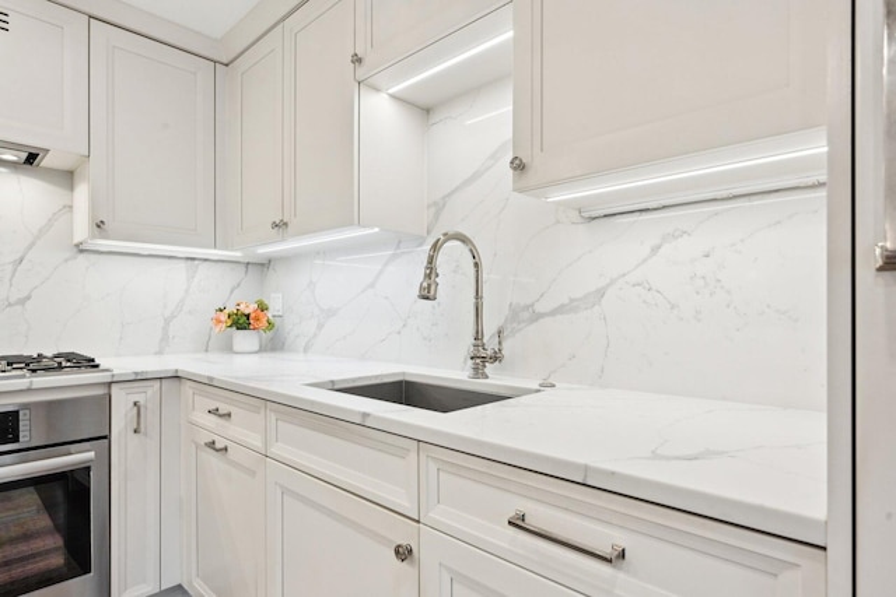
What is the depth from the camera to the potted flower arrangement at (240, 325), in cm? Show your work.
Edge pixels: (212, 324), (275, 324)
Real size across the view ≈ 30.4 cm
Apparent size = 275 - 212 = 63 px
Focal length ≈ 520 px
Distance = focal length · real size / apparent size = 520 · 30.4 / 63 = 250.9 cm
